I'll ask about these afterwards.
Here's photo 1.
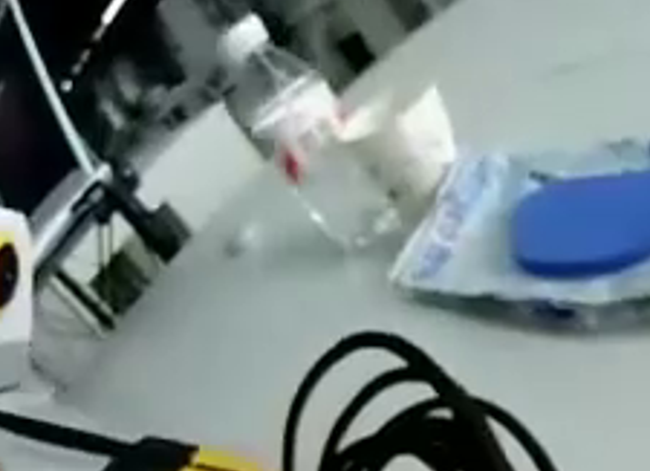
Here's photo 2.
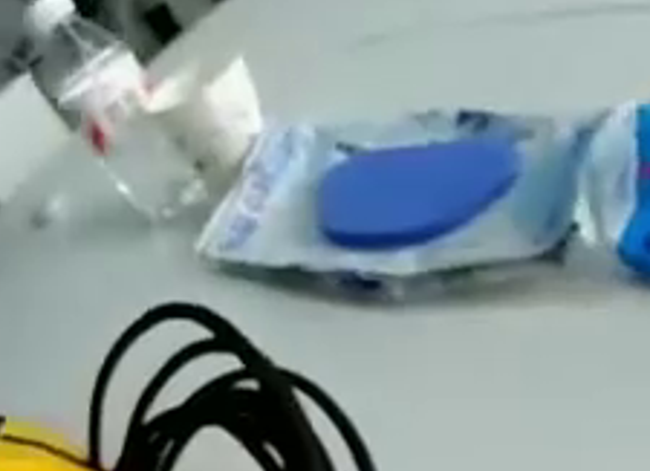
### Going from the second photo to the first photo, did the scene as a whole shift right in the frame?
yes

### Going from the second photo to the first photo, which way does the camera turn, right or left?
left

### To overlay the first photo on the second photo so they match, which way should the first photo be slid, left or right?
left

